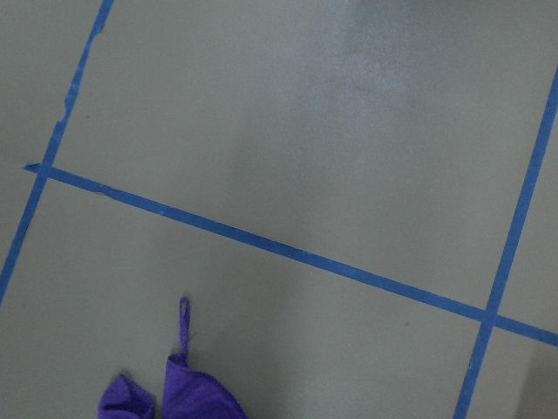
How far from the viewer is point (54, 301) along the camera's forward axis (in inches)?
13.69

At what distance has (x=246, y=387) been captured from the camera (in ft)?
1.106

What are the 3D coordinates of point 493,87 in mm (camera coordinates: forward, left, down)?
(345, -183, -103)

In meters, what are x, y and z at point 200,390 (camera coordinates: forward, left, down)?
(0.328, 0.064, 0.148)

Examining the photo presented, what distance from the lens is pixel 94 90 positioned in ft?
1.178

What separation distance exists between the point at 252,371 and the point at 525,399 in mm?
224

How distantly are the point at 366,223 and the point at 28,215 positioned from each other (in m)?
0.295

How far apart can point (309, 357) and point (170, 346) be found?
11.8cm

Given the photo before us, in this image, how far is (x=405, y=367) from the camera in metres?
0.332

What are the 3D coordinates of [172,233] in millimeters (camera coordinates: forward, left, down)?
(348, 93, 22)

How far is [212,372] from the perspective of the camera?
33.9 cm

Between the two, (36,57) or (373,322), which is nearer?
(373,322)

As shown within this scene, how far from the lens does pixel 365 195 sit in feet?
1.125

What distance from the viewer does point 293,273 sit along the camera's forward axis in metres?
0.341

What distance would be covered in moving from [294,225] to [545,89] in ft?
0.800

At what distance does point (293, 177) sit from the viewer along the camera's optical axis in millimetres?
347

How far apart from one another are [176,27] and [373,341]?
32.2 centimetres

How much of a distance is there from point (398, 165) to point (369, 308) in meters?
0.123

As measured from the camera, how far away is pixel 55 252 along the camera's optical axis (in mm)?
351

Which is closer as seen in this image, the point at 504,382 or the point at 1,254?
the point at 504,382
